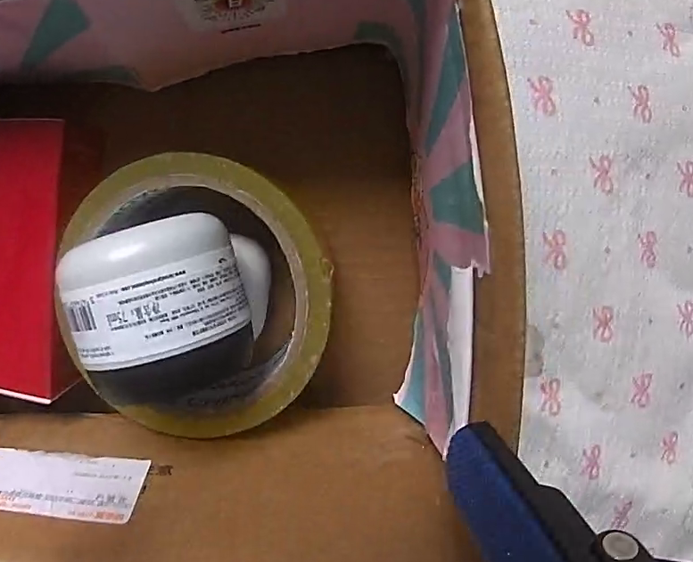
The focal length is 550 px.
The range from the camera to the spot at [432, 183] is 6.4 in.
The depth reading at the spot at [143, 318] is 5.3 in.
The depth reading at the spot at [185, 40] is 6.1 in.
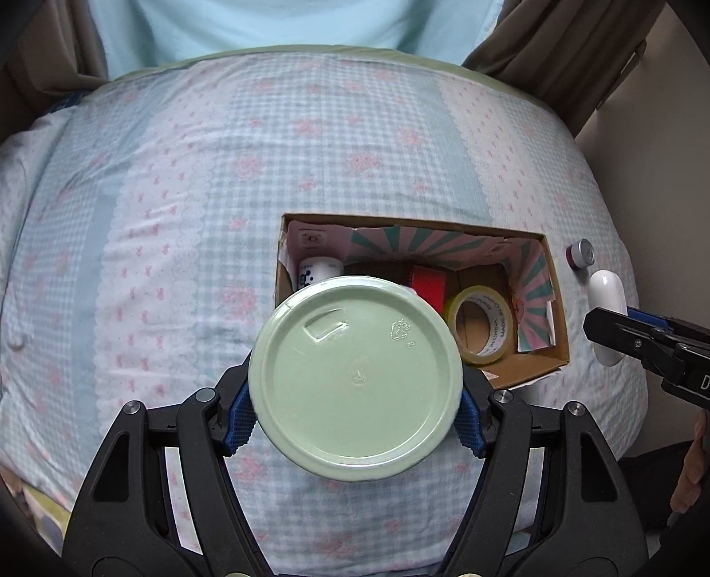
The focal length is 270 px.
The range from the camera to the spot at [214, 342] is 10.9 in.
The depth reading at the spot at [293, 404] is 2.8 in.
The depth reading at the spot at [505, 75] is 22.4 in.
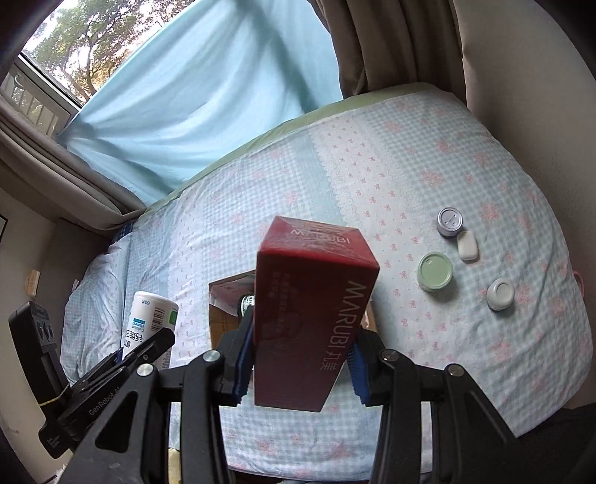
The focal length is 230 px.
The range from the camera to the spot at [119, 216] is 35.7 in.
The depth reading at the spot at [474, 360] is 11.2 in.
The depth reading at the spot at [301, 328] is 3.3 in.
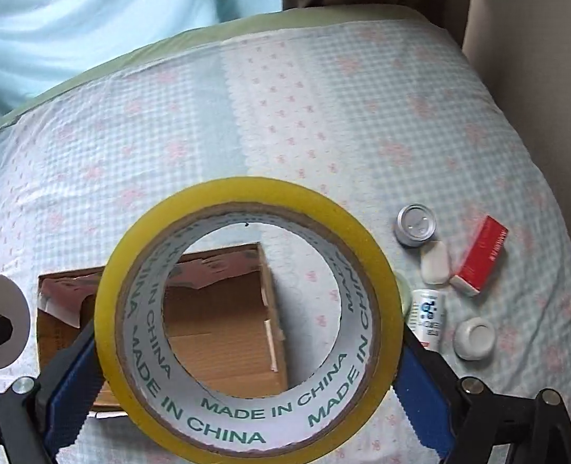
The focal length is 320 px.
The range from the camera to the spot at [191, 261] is 14.2 in.
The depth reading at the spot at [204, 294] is 16.9 in.
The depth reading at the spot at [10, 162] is 21.5 in.
